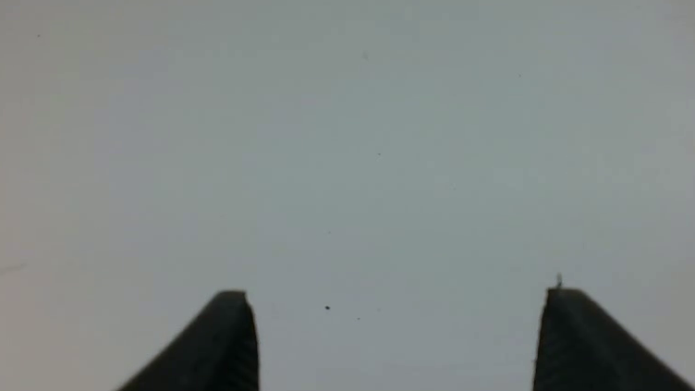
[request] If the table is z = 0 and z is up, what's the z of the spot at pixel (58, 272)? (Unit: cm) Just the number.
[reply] 0.0
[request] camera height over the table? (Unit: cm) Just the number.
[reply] 23.0
